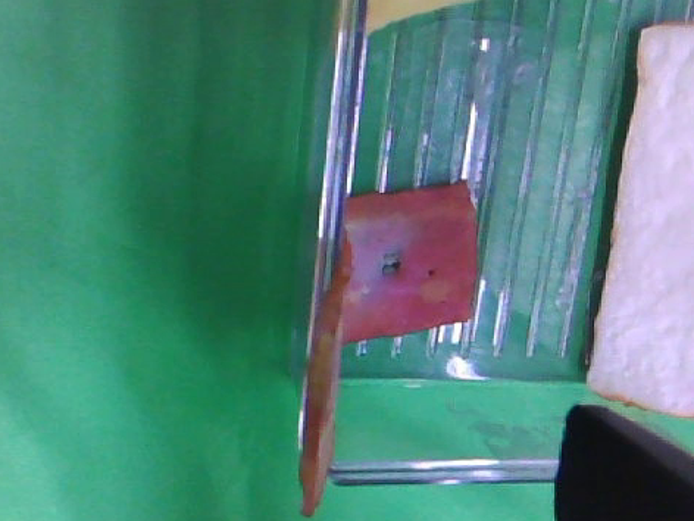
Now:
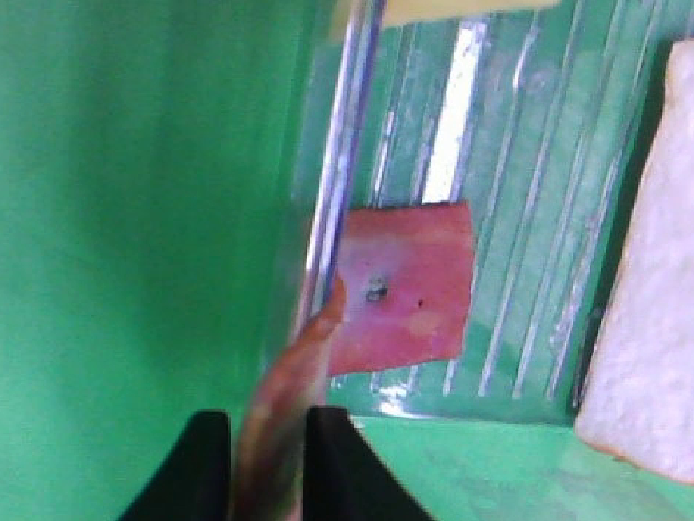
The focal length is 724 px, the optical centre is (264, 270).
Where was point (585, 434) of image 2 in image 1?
[596, 386]
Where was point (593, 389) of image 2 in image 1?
[599, 344]
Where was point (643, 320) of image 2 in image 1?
[635, 276]
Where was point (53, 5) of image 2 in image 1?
[101, 36]
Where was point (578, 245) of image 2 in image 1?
[574, 215]
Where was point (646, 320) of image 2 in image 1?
[638, 276]
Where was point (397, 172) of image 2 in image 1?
[401, 160]
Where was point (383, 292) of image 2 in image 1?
[396, 265]
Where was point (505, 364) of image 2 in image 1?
[516, 327]
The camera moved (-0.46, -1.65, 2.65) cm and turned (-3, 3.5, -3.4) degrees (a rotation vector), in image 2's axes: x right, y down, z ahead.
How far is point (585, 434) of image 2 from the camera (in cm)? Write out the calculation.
Same point in image 1: (596, 386)
Lens distortion: small
Corrected for the turn = (596, 386) rotated by (3, -3.5, 3.4) degrees = (536, 363)
Disparity in y = 363 - 434 = -71 px
Pixels from centre = 363 - 270 = 93 px
Depth = (focal length * move down - pixels from centre * move ahead) / disparity = (724 * (-1.65) - 93 * 2.65) / (-71) = (-1194.6 - 246.45) / (-71) = -1441.05 / (-71) = 20.3 cm
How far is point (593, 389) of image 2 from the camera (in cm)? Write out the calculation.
Same point in image 1: (599, 344)
Lens distortion: small
Corrected for the turn = (599, 344) rotated by (3, -3.5, 3.4) degrees = (542, 322)
Disparity in y = 322 - 389 = -67 px
Pixels from centre = 322 - 270 = 52 px
Depth = (focal length * move down - pixels from centre * move ahead) / disparity = (724 * (-1.65) - 52 * 2.65) / (-67) = (-1194.6 - 137.8) / (-67) = -1332.4 / (-67) = 19.9 cm
